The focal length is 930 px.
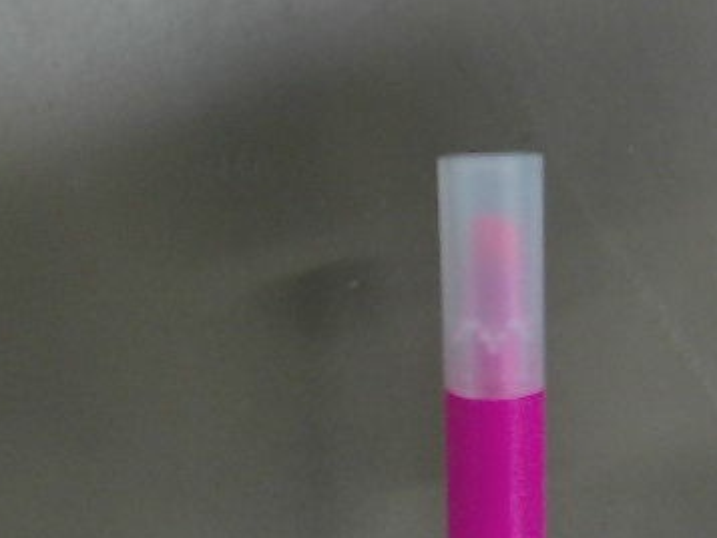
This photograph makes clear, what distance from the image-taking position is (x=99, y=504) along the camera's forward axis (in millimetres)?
179

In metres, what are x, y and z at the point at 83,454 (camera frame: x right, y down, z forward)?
(-0.052, 0.035, 0.179)

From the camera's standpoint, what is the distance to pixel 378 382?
176 mm

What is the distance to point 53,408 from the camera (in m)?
0.179

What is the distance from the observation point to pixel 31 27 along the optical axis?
0.573 feet

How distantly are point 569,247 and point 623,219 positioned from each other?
0.037 ft

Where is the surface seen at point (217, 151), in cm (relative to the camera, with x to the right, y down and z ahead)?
(-2.6, -2.1, 17.5)

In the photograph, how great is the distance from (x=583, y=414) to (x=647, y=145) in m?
0.052

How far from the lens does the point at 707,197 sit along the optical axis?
0.172 metres

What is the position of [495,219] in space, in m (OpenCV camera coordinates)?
(0.021, -0.008, 0.143)

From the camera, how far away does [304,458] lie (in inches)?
7.00

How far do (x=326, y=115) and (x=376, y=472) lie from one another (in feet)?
0.223

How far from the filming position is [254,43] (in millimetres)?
174

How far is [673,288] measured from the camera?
17.4 cm

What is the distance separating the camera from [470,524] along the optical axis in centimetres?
14.0

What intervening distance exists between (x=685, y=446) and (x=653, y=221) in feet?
0.145

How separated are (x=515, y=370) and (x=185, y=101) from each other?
0.260ft

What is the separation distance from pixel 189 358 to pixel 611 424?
0.268 ft
